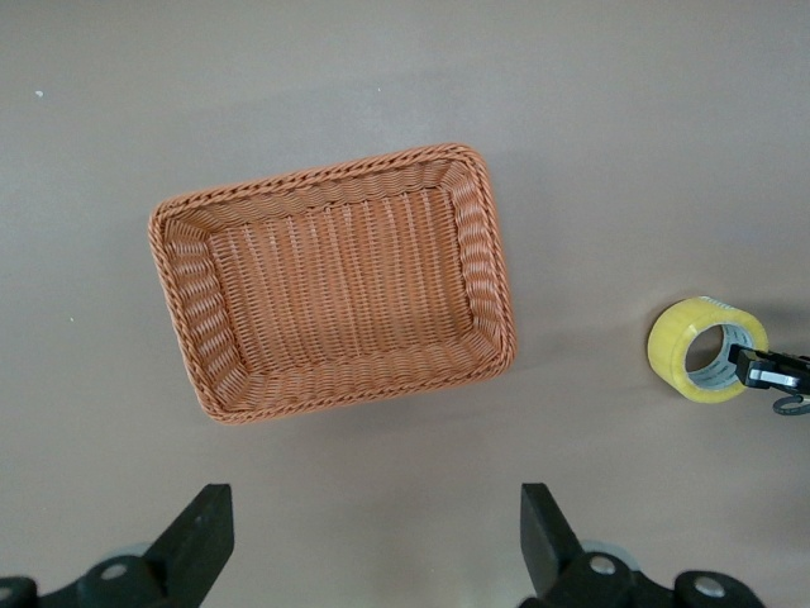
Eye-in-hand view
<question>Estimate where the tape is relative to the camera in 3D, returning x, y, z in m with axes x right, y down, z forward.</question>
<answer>0.340, 0.086, 0.549</answer>
